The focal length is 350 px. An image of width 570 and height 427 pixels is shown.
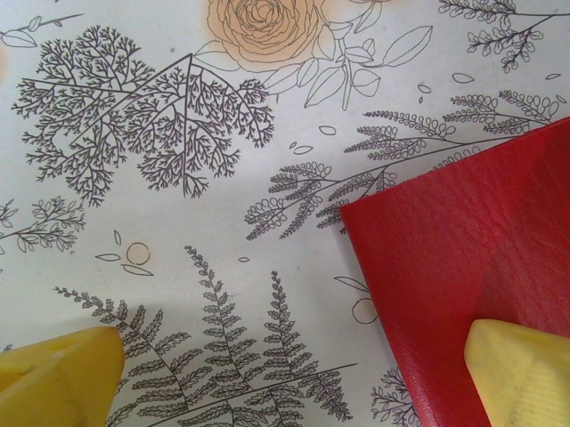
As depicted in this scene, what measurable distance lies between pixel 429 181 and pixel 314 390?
0.071 meters

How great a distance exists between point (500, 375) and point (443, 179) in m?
0.051

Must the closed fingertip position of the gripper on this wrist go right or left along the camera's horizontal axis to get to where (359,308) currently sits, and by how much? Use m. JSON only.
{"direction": "right", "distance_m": 0.020}

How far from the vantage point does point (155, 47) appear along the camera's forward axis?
11.6cm

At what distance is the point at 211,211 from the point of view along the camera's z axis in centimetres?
11.0

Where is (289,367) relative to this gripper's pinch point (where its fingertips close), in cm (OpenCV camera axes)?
(-0.1, 1.3, 1.2)

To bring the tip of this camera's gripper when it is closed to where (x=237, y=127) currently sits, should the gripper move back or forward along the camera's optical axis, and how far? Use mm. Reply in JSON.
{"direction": "forward", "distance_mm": 19}

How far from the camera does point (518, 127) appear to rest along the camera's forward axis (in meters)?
0.111

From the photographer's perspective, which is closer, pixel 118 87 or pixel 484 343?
pixel 484 343

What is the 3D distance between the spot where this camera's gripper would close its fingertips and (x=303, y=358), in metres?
0.016

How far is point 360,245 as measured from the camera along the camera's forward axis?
9.9 cm

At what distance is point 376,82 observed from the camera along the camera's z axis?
0.372 ft

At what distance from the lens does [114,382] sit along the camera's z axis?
3.59 inches

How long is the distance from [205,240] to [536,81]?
4.70 inches

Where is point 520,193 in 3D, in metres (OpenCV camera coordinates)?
(0.064, -0.006, 0.095)

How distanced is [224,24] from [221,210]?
0.207 ft

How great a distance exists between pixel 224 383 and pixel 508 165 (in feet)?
0.342

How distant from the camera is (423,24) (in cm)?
11.5

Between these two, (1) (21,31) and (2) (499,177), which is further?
(1) (21,31)

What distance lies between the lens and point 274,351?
10.6 cm

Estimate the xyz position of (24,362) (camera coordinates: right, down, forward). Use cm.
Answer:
(-5.5, 3.1, 7.2)

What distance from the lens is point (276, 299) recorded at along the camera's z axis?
0.107 metres

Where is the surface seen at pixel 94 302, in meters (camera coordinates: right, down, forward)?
(-0.061, 0.028, 0.108)

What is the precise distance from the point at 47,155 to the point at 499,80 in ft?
0.493

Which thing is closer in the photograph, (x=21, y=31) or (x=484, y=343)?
(x=484, y=343)
